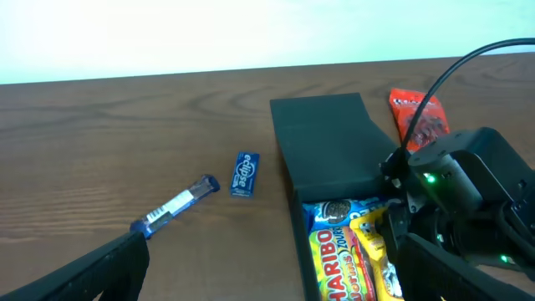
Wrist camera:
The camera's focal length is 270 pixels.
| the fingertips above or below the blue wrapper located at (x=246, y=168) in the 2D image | below |
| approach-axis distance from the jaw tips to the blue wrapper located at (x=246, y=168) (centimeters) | 33 |
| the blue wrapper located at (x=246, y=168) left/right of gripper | left |
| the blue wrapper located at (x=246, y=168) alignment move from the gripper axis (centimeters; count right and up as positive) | -4, -16 |
